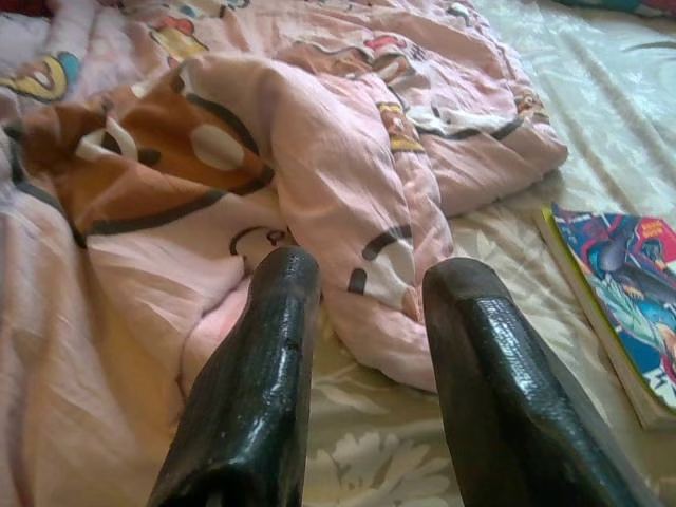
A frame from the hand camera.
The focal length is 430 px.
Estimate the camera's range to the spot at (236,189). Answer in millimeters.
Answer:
314 millimeters
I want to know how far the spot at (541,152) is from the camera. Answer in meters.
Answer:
0.419 meters
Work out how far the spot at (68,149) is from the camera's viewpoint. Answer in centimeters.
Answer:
30.7 centimeters
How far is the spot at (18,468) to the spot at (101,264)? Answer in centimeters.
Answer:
11.3 centimeters
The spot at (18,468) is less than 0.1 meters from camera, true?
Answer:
no
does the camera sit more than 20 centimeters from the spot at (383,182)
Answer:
yes
